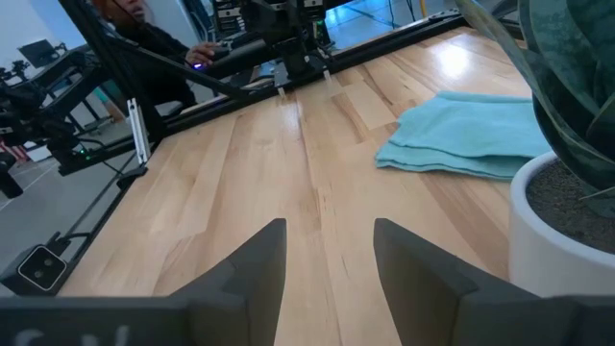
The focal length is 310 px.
(1) Report the depth value at the point at x=99, y=276. Use mm. Format: JSON
Solution: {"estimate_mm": 376}
(2) What's the length of the vector from the point at x=388, y=35 to the point at x=79, y=243, in mm? Format: JSON
Solution: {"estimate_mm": 736}
(3) Depth estimate for the point at x=79, y=243, please. Use mm. Format: JSON
Solution: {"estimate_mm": 454}
(4) Kindly provide the distance between the point at x=84, y=57 and the point at x=583, y=170. Use mm. Format: JSON
Solution: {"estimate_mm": 1040}
